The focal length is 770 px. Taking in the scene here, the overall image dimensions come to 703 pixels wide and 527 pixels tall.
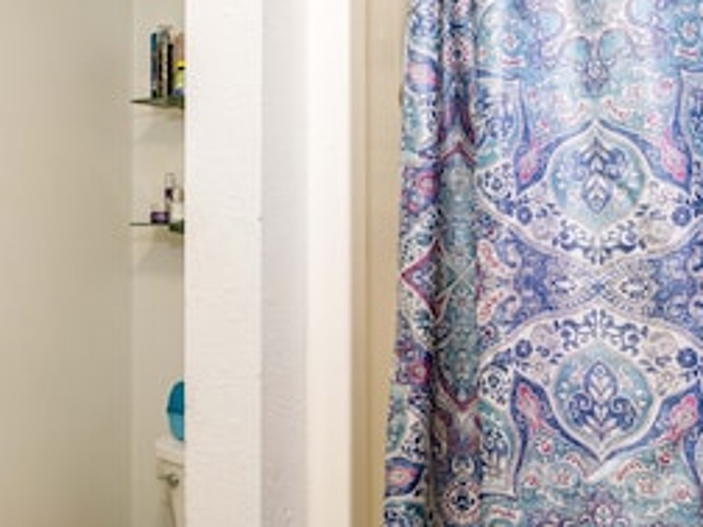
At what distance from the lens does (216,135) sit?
1008 mm

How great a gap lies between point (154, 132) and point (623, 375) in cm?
168

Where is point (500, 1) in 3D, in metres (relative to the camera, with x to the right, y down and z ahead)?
(0.18, -0.33, 1.01)

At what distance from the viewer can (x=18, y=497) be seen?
194 cm

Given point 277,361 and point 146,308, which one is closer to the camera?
point 277,361

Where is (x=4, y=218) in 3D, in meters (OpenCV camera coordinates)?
(-0.91, -0.12, 1.88)

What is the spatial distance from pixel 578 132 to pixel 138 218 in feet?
5.33

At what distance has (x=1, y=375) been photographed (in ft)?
6.20

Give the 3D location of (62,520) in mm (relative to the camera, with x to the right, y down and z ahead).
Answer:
(-816, 722, 2082)

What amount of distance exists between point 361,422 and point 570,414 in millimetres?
280

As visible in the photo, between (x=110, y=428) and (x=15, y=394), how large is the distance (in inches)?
15.1

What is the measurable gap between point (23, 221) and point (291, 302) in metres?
1.19

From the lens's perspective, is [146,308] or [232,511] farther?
[146,308]

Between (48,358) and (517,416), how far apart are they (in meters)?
1.47

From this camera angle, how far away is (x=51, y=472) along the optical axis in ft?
6.71

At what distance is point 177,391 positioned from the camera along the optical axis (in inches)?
83.5

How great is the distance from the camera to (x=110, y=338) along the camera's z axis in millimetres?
2240

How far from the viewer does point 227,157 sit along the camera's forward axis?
1.00m

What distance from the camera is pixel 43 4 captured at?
1966 mm

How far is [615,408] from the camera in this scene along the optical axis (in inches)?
37.5

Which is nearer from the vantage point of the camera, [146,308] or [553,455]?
[553,455]
